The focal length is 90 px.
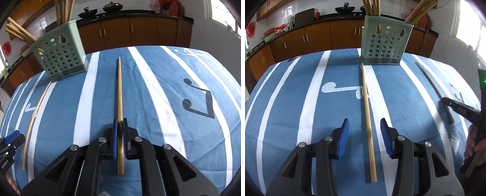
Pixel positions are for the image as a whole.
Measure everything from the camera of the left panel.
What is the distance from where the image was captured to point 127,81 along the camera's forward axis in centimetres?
18.5

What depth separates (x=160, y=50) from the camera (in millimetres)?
274

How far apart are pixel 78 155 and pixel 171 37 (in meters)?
1.688

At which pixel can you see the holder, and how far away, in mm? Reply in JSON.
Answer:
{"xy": [60, 58], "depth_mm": 185}

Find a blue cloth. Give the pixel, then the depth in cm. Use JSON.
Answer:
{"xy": [173, 90], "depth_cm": 15.7}

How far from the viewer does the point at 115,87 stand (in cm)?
17.9

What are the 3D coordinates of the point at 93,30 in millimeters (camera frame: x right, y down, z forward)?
(-366, -904, 967)

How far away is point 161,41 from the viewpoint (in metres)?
1.167

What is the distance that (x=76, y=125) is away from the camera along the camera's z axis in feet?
0.442

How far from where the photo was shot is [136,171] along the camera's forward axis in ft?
0.282

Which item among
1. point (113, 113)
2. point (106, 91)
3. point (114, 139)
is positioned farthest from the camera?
point (106, 91)

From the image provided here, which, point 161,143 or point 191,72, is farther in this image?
point 191,72

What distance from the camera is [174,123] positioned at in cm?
11.8

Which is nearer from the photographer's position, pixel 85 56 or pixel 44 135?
pixel 44 135

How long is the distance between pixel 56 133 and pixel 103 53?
0.275 metres

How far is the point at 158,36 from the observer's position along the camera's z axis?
1105 mm

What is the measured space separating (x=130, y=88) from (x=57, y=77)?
213 millimetres

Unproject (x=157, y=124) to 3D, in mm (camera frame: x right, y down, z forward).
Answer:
(53, 38, 122)

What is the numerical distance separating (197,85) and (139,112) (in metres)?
0.160
